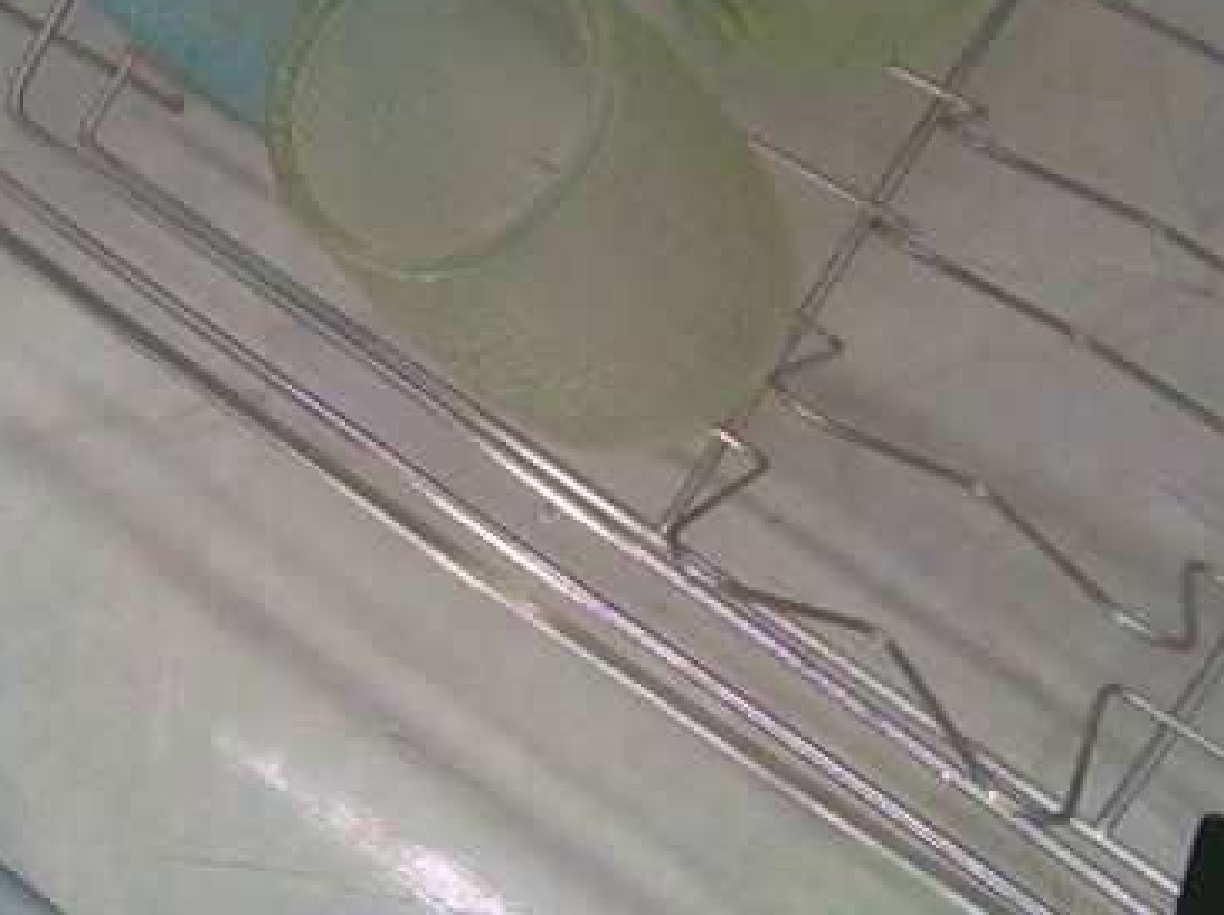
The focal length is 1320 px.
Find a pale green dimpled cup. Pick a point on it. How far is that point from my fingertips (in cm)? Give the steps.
Where the fingertips would meet: at (565, 890), depth ≈ 9.3 cm
Pale green dimpled cup: at (504, 155), depth ≈ 19.4 cm
Forward = object depth − fingertip depth = 19.4 − 9.3 = 10.1 cm
Right of the fingertips ≈ -0.7 cm
Down from the fingertips ≈ -7.0 cm
Straight-line distance = √(forward² + right² + down²) = √(10.1² + (-0.7)² + (-7.0)²) = 12.3 cm
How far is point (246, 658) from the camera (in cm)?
35.2
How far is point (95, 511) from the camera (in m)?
0.371
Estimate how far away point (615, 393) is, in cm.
22.9
